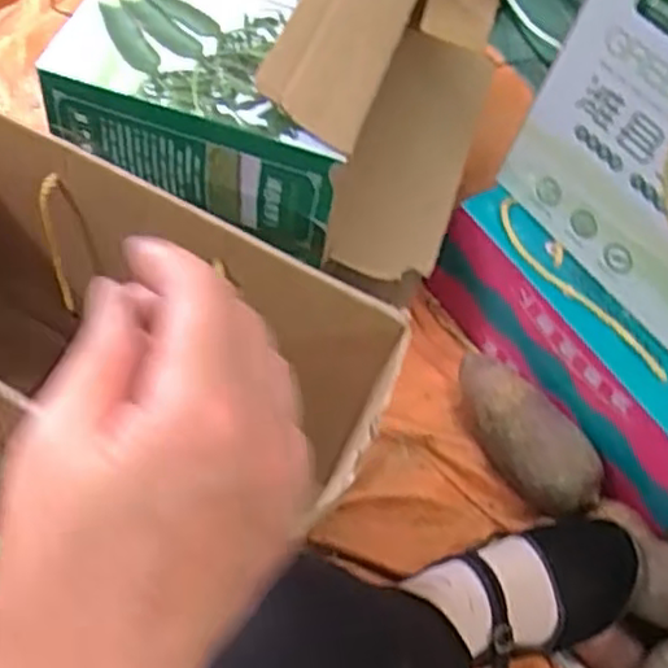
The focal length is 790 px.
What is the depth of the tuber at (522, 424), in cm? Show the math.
Opposite edges: (459, 368), (596, 505)
Physical size ≈ 18.0 cm
Size in the image = √((596 - 459)² + (505 - 368)²) = 194 px
Depth = focal length × physical size / size in the image = 790 × 18.0 / 194 = 73.3 cm
